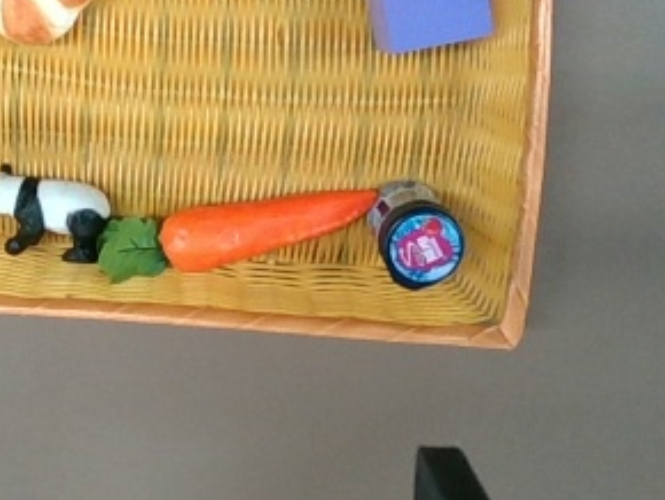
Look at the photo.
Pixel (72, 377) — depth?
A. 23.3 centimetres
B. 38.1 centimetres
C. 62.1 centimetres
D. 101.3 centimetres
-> C.
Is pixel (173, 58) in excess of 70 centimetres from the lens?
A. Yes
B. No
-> B.
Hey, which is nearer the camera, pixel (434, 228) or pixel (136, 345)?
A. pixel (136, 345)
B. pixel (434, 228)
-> B.
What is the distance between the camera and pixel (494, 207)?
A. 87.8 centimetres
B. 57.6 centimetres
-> B.
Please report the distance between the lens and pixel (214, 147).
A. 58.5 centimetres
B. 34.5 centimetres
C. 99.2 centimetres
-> A.
